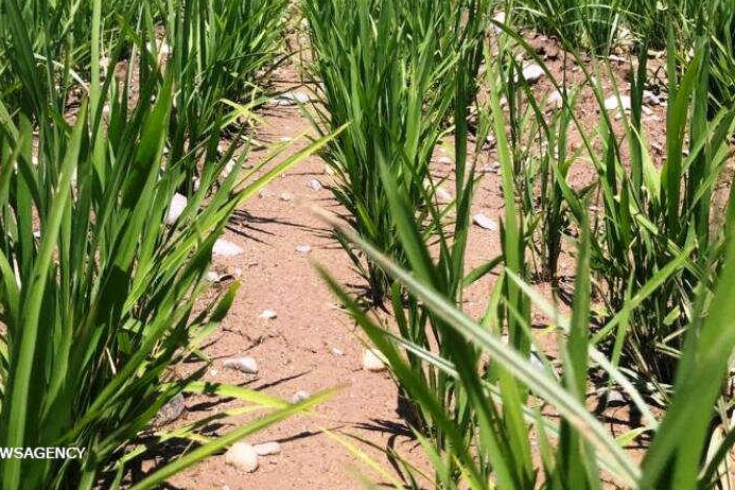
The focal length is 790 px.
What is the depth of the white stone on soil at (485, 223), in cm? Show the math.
Opposite edges: (473, 215), (496, 230)
Actual size ≈ 7.0 cm
Size in the image = √((496 - 473)² + (230 - 215)²) = 27 px
Distance = focal length · actual size / size in the image = 790 · 7.0 / 27 = 204.8 cm
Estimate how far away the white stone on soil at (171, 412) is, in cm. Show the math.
Opposite edges: (153, 425), (184, 398)
Actual size ≈ 6.3 cm
Size in the image = √((184 - 153)² + (425 - 398)²) = 41 px
Distance = focal length · actual size / size in the image = 790 · 6.3 / 41 = 121.4 cm
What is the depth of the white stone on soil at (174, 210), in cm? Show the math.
Opposite edges: (182, 194), (169, 225)
Actual size ≈ 7.6 cm
Size in the image = √((182 - 169)² + (225 - 194)²) = 34 px
Distance = focal length · actual size / size in the image = 790 · 7.6 / 34 = 176.6 cm
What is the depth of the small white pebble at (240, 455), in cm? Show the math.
Opposite edges: (225, 457), (259, 457)
Actual size ≈ 4.9 cm
Size in the image = 259 - 225 = 34 px
Distance = focal length · actual size / size in the image = 790 · 4.9 / 34 = 113.9 cm
